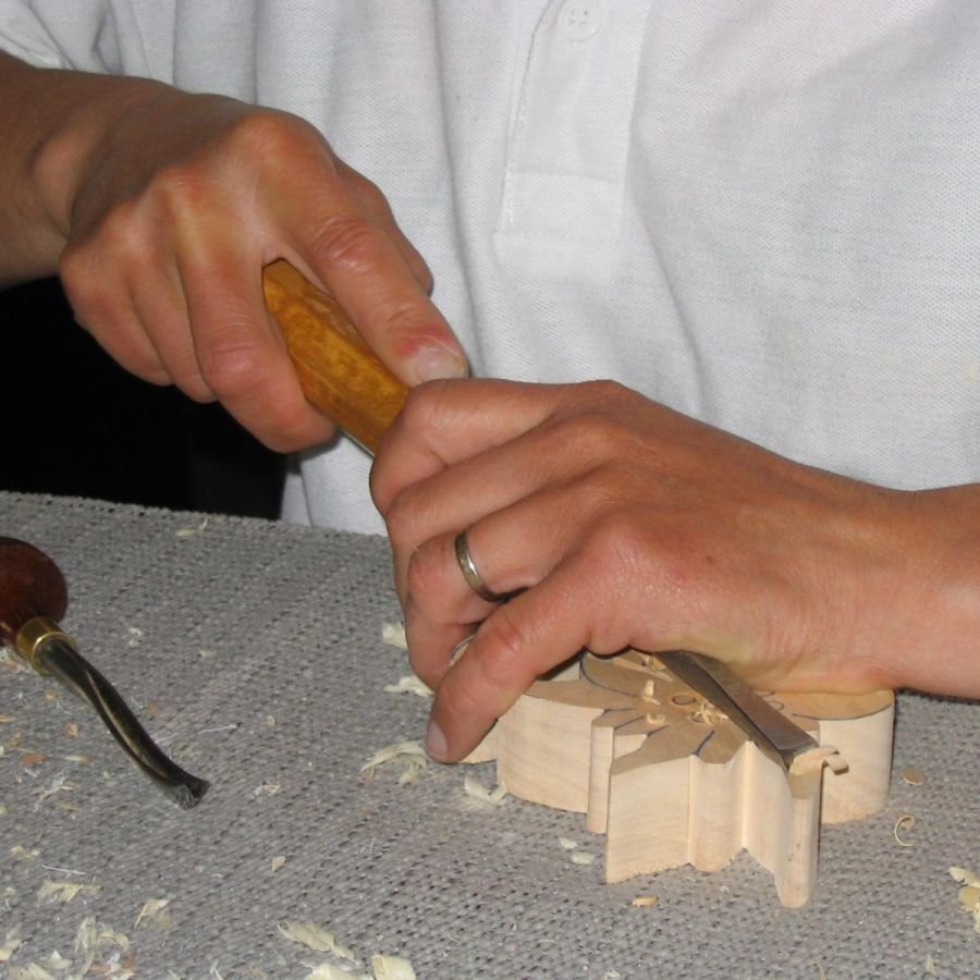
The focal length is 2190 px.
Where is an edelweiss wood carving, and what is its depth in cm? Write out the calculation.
Pixel: (689, 770)
Edge pixels: (487, 740), (885, 799)
Apparent span = √((885 - 487)² + (799 - 740)²) = 402 px
Physical span ≈ 10.7 cm
Distance = focal length × physical span / apparent span = 2190 × 10.7 / 402 = 58.3 cm
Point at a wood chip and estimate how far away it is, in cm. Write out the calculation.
Pixel: (315, 939)
Edge pixels: (279, 923), (354, 957)
Apparent span = √((354 - 279)² + (957 - 923)²) = 82 px
Physical span ≈ 2.0 cm
Distance = focal length × physical span / apparent span = 2190 × 2.0 / 82 = 53.4 cm
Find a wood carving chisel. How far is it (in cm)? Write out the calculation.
Pixel: (377, 407)
Edge pixels: (264, 285), (795, 756)
Apparent span = √((795 - 264)² + (756 - 285)²) = 710 px
Physical span ≈ 21.5 cm
Distance = focal length × physical span / apparent span = 2190 × 21.5 / 710 = 66.3 cm
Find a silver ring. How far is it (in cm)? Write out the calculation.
Pixel: (473, 570)
Edge pixels: (456, 535), (488, 601)
Apparent span = √((488 - 456)² + (601 - 535)²) = 73 px
Physical span ≈ 2.1 cm
Distance = focal length × physical span / apparent span = 2190 × 2.1 / 73 = 63.0 cm
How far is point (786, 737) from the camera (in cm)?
55.8
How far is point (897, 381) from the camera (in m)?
0.715
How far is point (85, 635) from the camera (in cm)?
67.3
